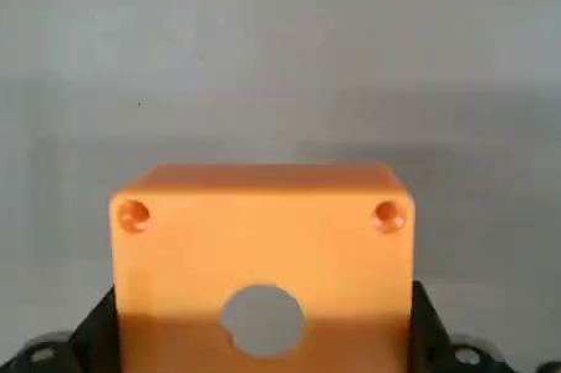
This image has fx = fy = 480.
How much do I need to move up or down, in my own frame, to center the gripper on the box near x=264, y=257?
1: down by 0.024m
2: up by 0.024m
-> 2
